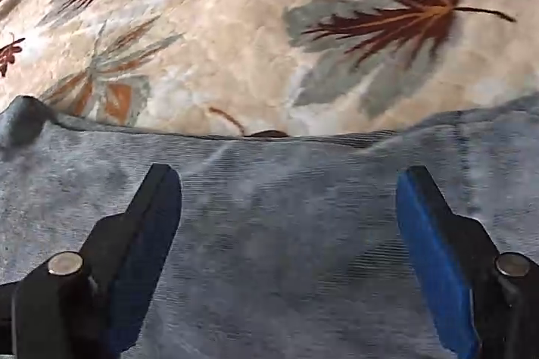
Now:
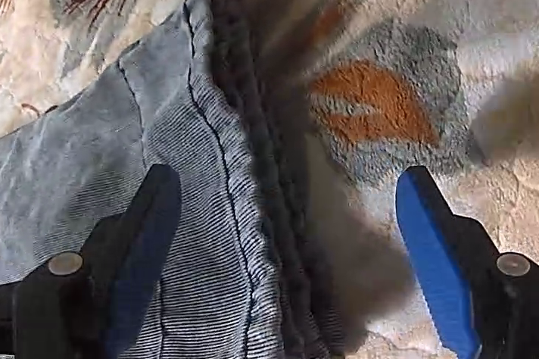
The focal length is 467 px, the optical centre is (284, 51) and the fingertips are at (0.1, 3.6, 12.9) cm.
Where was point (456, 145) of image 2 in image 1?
out of view
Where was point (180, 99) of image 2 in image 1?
out of view
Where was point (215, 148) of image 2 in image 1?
out of view
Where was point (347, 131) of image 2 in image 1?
out of view
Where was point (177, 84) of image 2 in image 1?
out of view
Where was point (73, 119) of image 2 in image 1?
[365, 166]
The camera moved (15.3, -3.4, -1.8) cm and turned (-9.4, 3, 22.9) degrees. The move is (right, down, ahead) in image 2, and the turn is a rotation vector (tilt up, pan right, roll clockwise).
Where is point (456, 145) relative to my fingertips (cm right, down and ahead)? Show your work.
In image 1: out of view, so can't triangulate
Depth by eye ≈ 13.8 cm
Right of the camera ≈ 5.4 cm
Down from the camera ≈ 2.9 cm
Offset = (right, down, depth) − fingertips = (5.4, 2.9, 13.8) − (0.1, 3.6, 12.9) = (5.3, -0.7, 0.9) cm
Between the fingers? no
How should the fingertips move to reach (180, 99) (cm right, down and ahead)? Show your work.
In image 1: out of view, so can't triangulate
Depth by eye ≈ 18.5 cm
Right of the camera = (x − centre x) × depth / focal length = (180 − 284) × 18.5 / 467 = -4.1 cm
Down from the camera = (y − centre y) × depth / focal length = (99 − 51) × 18.5 / 467 = 1.9 cm
Offset = (right, down, depth) − fingertips = (-4.1, 1.9, 18.5) − (0.1, 3.6, 12.9) = (-4.2, -1.7, 5.6) cm
Between the fingers? no
